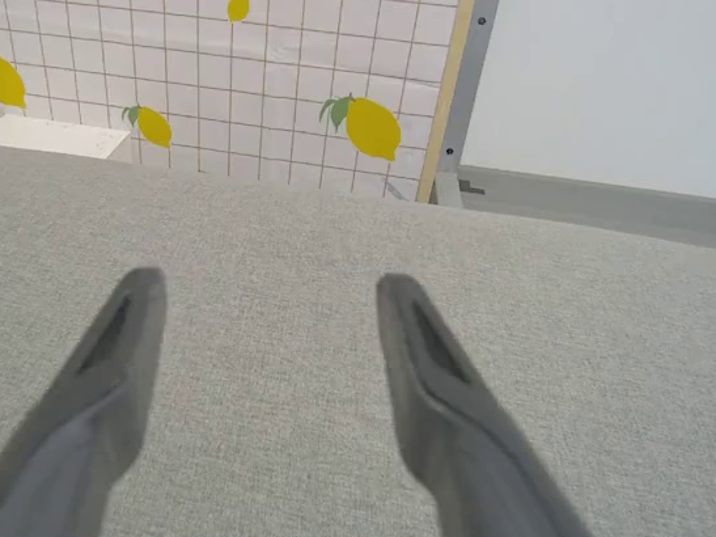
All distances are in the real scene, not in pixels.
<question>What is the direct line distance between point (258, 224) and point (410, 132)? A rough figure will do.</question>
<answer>~57cm</answer>
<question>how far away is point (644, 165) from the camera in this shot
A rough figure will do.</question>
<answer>~115cm</answer>
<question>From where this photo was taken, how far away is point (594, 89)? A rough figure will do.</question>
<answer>~108cm</answer>
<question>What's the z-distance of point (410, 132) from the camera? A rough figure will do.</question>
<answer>~93cm</answer>
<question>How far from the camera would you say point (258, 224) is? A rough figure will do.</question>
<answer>~40cm</answer>
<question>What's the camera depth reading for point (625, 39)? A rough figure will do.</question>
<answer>~103cm</answer>
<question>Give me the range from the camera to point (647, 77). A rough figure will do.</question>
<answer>~106cm</answer>
